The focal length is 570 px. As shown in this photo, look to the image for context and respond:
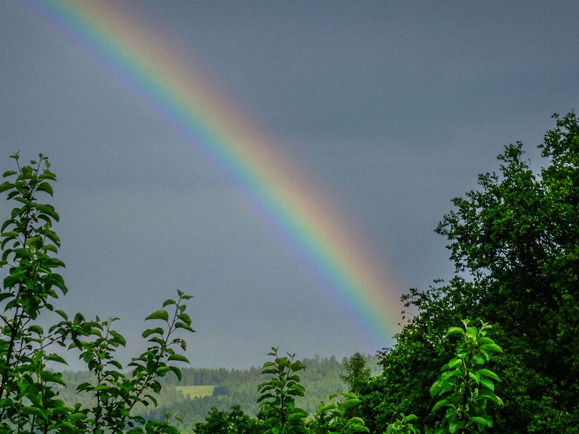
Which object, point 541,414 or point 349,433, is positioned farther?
point 541,414

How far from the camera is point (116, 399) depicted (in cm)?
431

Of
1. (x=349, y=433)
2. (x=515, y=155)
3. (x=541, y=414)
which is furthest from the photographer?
(x=515, y=155)

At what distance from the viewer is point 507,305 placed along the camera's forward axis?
89.0 feet

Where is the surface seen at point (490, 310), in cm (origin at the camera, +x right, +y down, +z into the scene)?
(957, 445, 2759)

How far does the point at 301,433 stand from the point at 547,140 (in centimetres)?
3197

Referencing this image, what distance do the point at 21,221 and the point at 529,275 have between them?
27.3m

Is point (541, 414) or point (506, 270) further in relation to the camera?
point (506, 270)

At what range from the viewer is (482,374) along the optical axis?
10.6 ft

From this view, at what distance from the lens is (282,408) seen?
416cm

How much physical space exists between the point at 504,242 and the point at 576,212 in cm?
340

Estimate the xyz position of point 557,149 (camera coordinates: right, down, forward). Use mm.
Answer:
(14335, -3609, 31132)

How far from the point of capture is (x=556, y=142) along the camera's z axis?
103ft

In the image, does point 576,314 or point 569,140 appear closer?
point 576,314

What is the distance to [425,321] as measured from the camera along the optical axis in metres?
28.7

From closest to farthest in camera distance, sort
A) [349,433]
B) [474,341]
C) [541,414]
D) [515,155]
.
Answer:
[474,341] < [349,433] < [541,414] < [515,155]

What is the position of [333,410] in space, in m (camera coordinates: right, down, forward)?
(0.30, 1.32, 3.93)

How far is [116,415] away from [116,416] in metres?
0.02

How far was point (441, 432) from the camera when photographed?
3193 millimetres

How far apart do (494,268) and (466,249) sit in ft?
5.10

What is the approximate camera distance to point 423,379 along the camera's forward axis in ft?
90.2

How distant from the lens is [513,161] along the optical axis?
32.3 metres

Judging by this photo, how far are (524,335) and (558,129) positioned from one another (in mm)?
11857
